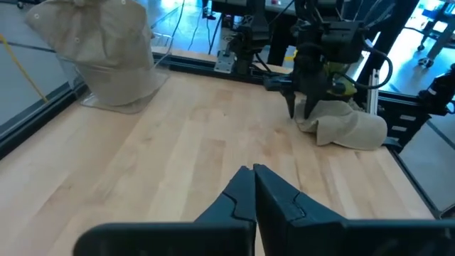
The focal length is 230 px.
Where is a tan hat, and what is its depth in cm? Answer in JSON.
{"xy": [348, 127], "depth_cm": 50.4}
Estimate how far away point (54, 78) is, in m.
2.171
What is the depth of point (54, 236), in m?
0.286
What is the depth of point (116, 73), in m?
0.448
